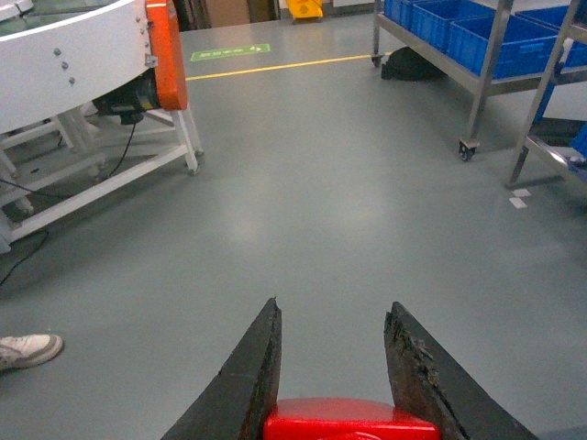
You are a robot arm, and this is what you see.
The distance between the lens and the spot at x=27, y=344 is 3.9 feet.
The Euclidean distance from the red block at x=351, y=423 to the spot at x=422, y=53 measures 7.9 feet.
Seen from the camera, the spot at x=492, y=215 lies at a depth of 5.1 feet.
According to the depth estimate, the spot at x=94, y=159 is 6.2 feet from the camera.
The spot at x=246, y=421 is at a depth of 0.2 feet.
